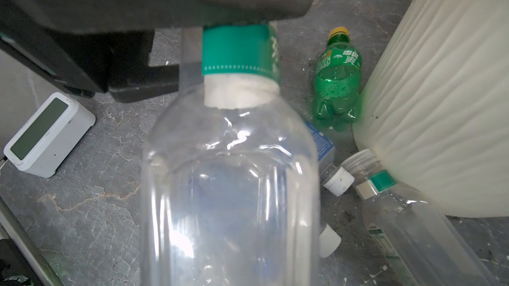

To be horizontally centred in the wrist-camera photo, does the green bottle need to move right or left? left
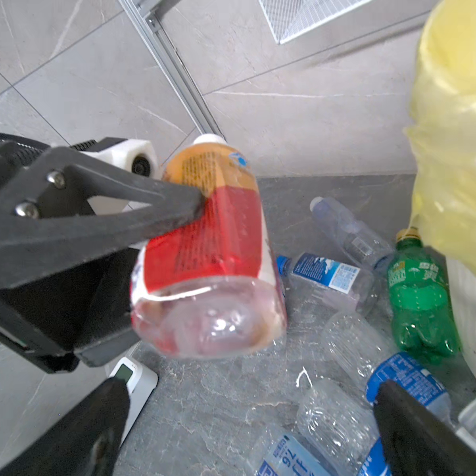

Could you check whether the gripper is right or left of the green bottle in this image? left
